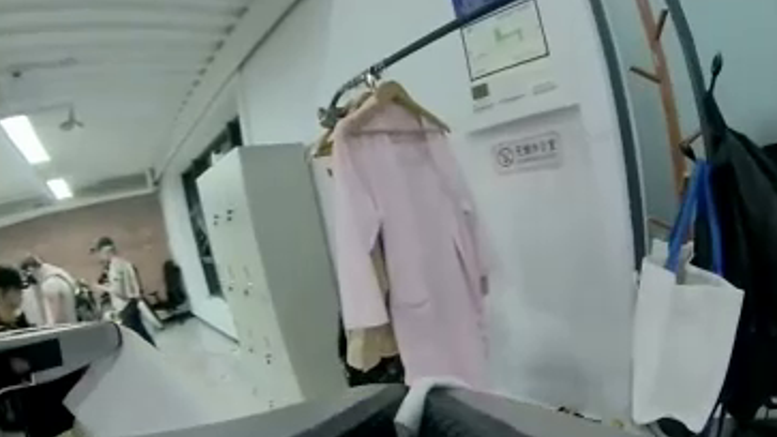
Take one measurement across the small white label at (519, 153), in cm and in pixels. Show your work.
Physical size ≈ 25.2 cm
Opposite edges: (492, 157), (562, 148)
Size in the image = √((562 - 492)² + (157 - 148)²) = 71 px
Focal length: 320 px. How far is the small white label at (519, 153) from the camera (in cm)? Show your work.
Depth = focal length · physical size / size in the image = 320 · 25.2 / 71 = 113.6 cm
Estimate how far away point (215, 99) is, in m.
2.623
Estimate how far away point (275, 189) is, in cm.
165.7
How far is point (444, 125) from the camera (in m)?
1.044
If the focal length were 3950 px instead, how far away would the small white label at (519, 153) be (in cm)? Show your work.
Depth = focal length · physical size / size in the image = 3950 · 25.2 / 71 = 1402.0 cm
